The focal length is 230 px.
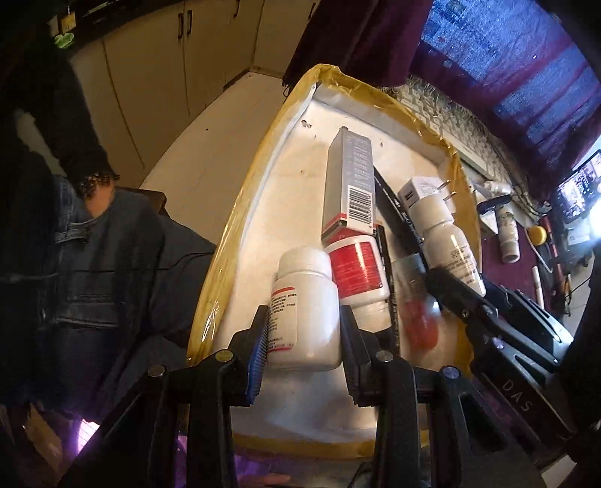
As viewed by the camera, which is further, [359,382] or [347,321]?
[347,321]

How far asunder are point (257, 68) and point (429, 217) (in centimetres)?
177.0

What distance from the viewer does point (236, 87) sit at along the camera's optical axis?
3.898 ft

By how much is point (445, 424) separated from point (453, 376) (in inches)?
0.78

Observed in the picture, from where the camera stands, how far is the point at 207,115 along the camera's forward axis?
1.062m

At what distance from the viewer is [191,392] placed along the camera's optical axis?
0.063 m

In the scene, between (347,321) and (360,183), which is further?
(360,183)

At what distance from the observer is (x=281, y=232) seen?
0.152 meters

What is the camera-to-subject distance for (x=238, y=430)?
0.339 feet

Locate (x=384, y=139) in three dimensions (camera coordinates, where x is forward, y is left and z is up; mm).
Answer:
(220, -91, 126)

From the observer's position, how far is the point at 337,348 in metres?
0.093

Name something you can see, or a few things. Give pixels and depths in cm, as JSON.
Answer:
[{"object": "plain white pill bottle", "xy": [303, 311], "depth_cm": 9.7}]

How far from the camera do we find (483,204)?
197mm

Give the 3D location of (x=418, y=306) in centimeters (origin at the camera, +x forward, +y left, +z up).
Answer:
(14.9, -8.5, -3.8)

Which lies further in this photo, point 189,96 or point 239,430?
point 189,96

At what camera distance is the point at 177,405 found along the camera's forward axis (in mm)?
60

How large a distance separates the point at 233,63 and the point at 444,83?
1.357m

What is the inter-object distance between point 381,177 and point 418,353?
0.147 metres
